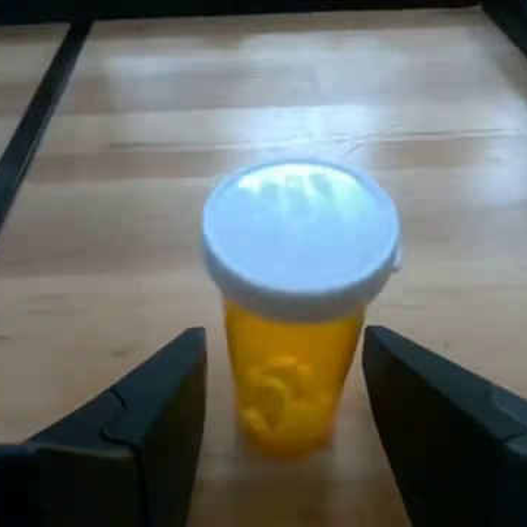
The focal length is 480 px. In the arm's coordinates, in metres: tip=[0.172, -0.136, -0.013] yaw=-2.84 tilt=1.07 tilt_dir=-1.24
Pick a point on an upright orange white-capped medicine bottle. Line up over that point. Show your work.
Upright orange white-capped medicine bottle: pixel (297, 299)
Going straight down, the gripper lands at: (292, 344)
Offset right in the image ≈ -0.001 m
Offset up in the image ≈ -0.021 m (measured in the arm's xy plane; from this camera angle, the point appears above the landing spot)
Image right, in the arm's axes = (cos(yaw), sin(yaw)) = (cos(-2.84), sin(-2.84)) = (-0.955, -0.297)
Image up, in the arm's axes = (-sin(yaw), cos(yaw)) = (0.297, -0.955)
Move = offset right × image right + offset up × image up = -0.001 × (-0.955, -0.297) + (-0.021) × (0.297, -0.955) = (-0.005, 0.020) m
Goal = tip + move = (0.172, -0.136) + (-0.005, 0.020) = (0.167, -0.116) m
Distance to move = √((-0.005)² + 0.020²) = 0.021 m
Lined up to begin with (within 0.02 m)? 0.021 ≥ 0.02, so no
